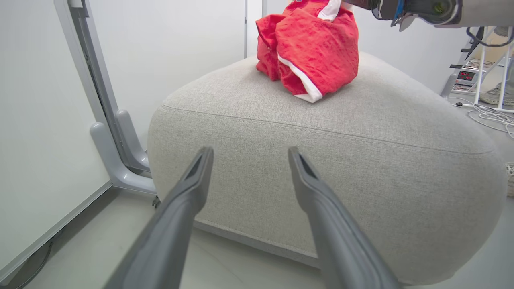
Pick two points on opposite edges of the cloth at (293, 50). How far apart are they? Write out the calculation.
Actual size ≈ 16.6 cm
Edge pixels: (257, 51), (357, 50)
Apparent size = sqrt((357 - 257)^2 + (51 - 50)^2) = 100 px
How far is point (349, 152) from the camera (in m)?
0.24
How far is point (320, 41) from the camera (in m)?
0.28
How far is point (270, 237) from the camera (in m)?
0.34
